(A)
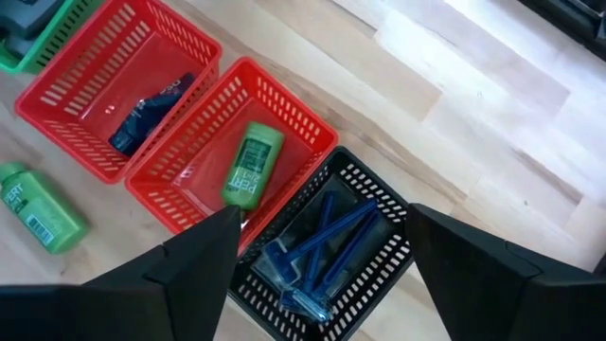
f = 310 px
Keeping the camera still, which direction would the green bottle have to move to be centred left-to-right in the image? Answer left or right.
right
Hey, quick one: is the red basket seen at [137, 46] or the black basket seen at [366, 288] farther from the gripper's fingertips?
the red basket
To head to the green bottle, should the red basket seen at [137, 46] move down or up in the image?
down
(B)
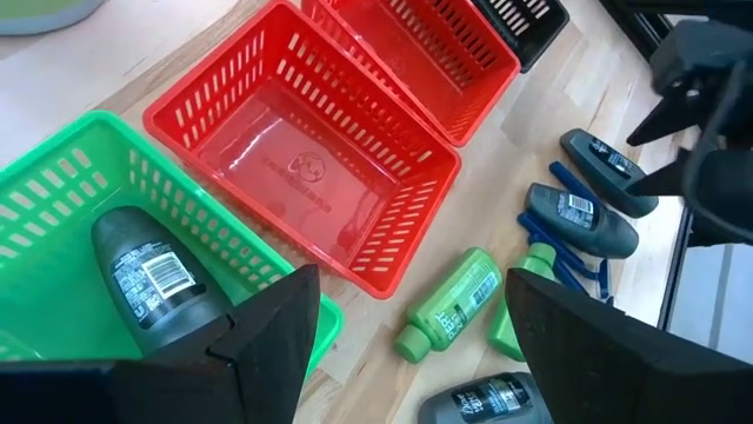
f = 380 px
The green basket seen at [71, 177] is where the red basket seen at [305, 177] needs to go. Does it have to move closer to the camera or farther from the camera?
closer
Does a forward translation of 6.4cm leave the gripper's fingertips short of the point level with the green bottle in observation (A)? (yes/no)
yes
